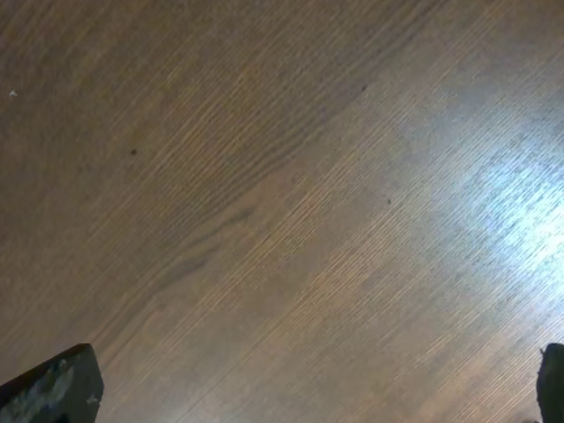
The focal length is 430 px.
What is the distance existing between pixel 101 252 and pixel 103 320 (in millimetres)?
53

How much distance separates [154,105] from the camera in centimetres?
28.1

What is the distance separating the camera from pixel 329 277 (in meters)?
0.316

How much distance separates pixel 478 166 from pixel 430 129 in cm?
4.6

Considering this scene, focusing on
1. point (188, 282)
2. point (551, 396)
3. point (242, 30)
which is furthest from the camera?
point (188, 282)

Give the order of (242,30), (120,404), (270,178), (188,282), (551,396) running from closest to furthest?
(551,396) < (242,30) < (270,178) < (188,282) < (120,404)

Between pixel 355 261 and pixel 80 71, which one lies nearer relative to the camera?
pixel 80 71

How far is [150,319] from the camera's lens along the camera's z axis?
12.69 inches

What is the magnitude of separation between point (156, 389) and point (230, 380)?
5.8 cm

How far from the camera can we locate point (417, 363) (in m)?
0.338

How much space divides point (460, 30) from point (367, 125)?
8.7cm

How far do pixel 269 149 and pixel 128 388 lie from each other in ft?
0.707

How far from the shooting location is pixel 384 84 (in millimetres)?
278

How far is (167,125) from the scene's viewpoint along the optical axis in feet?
0.933

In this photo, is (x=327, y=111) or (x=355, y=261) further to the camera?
(x=355, y=261)

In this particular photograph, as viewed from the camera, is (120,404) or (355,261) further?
(120,404)

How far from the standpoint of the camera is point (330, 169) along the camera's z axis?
29.4 cm

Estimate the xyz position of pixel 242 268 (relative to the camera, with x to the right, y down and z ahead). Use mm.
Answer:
(-28, 41, 313)

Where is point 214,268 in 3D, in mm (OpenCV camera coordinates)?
(-48, 41, 312)

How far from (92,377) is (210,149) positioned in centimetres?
20.8

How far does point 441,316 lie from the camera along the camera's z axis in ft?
1.073

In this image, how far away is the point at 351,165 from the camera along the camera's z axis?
29.3cm

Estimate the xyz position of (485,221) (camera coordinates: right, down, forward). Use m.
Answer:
(0.153, 0.007, 0.306)
